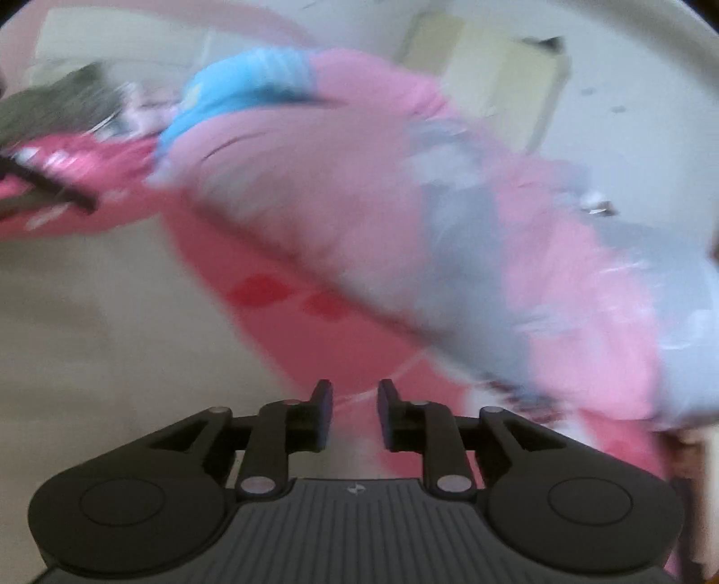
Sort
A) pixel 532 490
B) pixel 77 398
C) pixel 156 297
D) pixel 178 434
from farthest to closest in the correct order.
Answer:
pixel 156 297, pixel 77 398, pixel 178 434, pixel 532 490

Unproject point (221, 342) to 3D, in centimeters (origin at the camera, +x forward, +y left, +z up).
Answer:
(18.9, 8.0, -1.9)

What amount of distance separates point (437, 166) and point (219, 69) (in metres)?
0.422

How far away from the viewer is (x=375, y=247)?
1.183 ft

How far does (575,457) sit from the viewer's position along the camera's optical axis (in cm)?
5.7

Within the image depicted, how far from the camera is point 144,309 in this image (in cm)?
18.7

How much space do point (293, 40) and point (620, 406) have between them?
1.655m

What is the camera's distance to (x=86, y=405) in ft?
0.409

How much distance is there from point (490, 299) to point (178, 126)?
590 mm

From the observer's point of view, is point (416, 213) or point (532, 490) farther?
point (416, 213)

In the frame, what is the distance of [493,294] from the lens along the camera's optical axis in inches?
13.18

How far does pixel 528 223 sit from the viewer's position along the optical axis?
1.256ft

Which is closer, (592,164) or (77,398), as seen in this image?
(77,398)

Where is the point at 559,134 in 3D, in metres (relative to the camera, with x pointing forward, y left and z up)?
(1.808, -1.428, 1.229)

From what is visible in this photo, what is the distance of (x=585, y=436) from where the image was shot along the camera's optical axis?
30.1 cm

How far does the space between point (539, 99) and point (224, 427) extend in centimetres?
228.8

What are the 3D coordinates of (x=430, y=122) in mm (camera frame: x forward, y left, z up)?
(525, -133, 336)

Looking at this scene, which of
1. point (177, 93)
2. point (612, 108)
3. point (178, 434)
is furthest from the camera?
point (612, 108)

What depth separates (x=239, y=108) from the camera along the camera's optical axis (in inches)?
17.08

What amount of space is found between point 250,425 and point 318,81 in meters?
0.516

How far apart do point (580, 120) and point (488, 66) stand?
78.3 centimetres

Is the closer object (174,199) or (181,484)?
(181,484)

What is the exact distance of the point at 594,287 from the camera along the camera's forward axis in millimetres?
316
